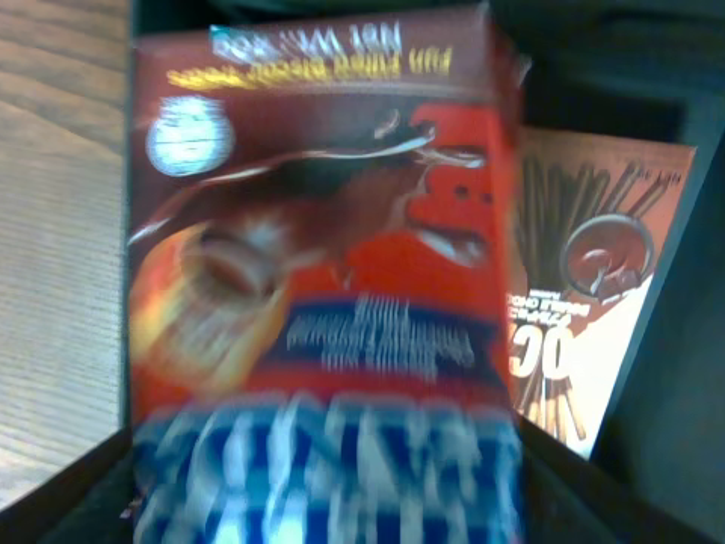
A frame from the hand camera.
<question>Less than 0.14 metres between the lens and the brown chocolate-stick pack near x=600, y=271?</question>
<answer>no</answer>
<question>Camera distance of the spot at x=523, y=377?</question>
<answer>0.200 metres</answer>
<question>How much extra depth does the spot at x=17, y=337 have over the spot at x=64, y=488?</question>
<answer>0.179 metres</answer>
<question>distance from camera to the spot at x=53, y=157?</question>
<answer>0.211 metres</answer>
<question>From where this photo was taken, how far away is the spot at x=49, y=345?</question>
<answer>0.240 metres</answer>
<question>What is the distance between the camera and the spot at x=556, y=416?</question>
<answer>0.204 metres</answer>
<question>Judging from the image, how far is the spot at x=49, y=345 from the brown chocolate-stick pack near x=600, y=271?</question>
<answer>0.258 metres</answer>
